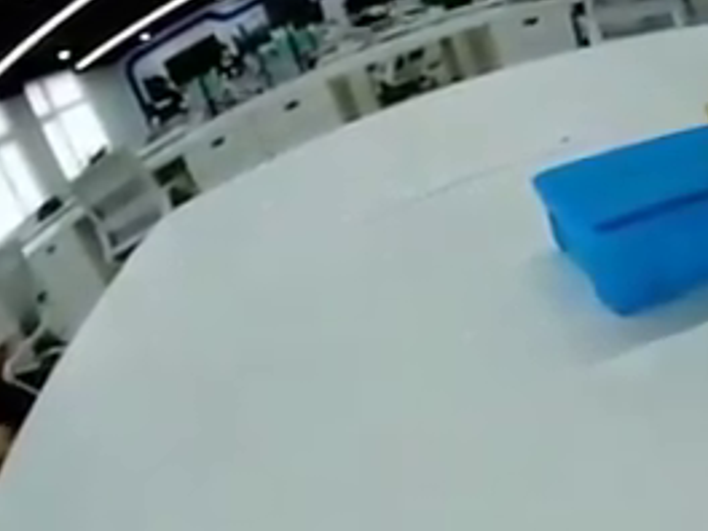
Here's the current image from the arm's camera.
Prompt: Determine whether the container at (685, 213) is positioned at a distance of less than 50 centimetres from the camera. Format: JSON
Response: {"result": true}

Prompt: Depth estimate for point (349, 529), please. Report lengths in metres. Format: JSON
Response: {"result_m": 0.238}

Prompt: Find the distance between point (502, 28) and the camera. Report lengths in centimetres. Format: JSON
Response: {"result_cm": 247.5}

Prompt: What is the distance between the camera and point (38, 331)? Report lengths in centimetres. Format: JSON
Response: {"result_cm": 202.6}

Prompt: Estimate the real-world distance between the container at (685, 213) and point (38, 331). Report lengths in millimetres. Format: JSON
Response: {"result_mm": 2302}

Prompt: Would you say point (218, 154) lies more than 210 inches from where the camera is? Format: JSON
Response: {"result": false}

